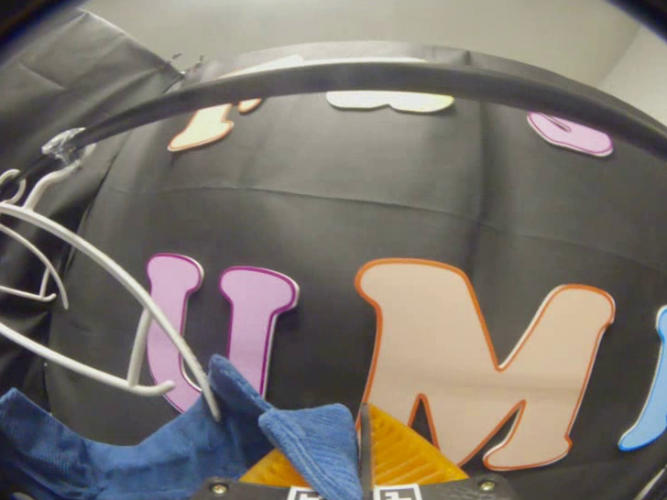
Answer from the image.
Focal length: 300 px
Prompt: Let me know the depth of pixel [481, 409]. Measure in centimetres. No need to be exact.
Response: Around 25 centimetres.

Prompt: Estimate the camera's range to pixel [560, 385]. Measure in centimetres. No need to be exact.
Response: Around 23 centimetres.

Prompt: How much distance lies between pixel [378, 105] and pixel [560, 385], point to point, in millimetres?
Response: Around 551 millimetres.

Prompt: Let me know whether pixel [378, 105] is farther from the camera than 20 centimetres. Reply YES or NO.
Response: YES

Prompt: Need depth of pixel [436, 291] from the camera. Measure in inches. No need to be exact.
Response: 11 inches.

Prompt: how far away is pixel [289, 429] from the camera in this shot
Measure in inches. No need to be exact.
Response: The camera is 4 inches from pixel [289, 429].

